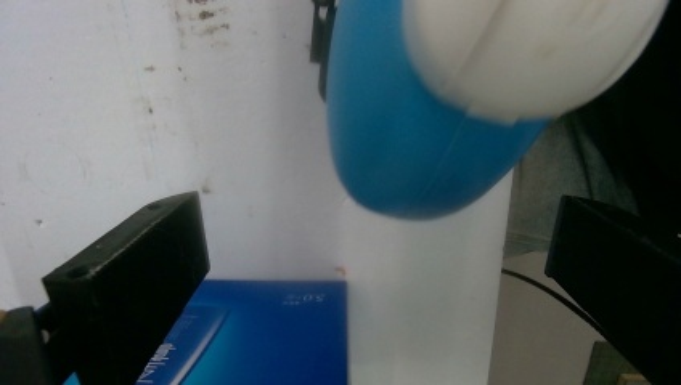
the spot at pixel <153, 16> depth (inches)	10.1
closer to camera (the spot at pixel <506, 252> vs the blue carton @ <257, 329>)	blue carton @ <257, 329>
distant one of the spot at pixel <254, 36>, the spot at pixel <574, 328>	spot at pixel <574, 328>
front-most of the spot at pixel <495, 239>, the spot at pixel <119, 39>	spot at pixel <119, 39>
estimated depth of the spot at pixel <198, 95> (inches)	10.7
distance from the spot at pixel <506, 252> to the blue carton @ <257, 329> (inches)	12.4
